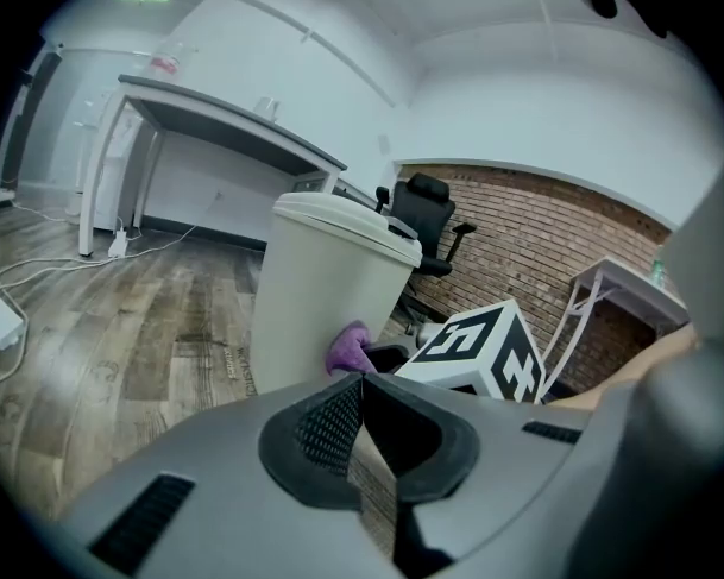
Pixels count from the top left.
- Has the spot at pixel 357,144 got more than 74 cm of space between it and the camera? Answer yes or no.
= Yes
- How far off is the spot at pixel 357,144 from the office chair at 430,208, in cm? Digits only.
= 104.0
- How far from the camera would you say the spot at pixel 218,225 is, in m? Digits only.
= 1.156
